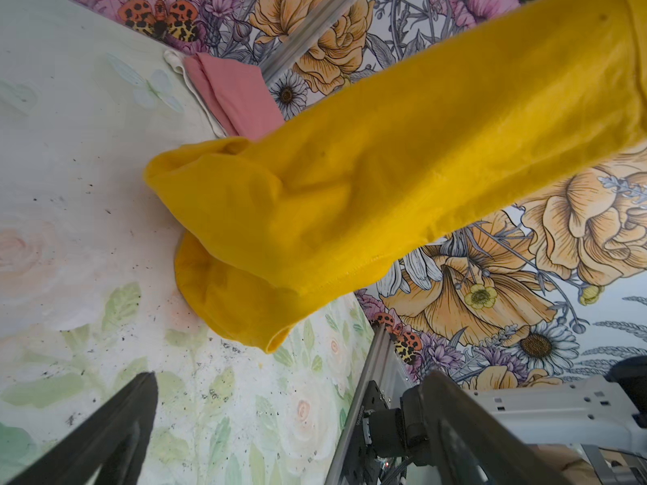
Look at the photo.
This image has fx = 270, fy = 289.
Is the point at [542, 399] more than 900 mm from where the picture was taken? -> Nope
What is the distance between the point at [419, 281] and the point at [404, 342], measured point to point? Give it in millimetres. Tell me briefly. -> Estimated: 174 mm.
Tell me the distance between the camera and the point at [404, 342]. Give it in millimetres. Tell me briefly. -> Estimated at 789 mm.
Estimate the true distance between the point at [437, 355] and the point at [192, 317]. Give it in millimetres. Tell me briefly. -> Somewhere around 672 mm.
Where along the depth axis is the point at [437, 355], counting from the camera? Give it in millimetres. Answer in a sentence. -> It's 766 mm away.
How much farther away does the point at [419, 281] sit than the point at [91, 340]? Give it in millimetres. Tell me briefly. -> 529 mm behind.
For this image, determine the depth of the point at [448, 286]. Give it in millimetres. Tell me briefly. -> Approximately 719 mm.
